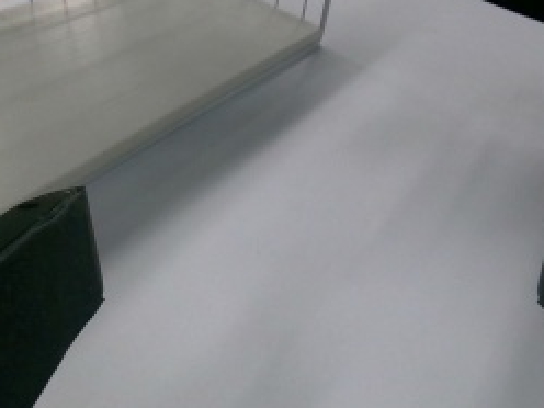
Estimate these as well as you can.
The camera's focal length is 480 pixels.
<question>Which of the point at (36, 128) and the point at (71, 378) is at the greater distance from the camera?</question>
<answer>The point at (36, 128)</answer>
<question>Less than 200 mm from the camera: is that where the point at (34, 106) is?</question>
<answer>No</answer>
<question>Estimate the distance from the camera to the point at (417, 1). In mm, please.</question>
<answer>470 mm</answer>
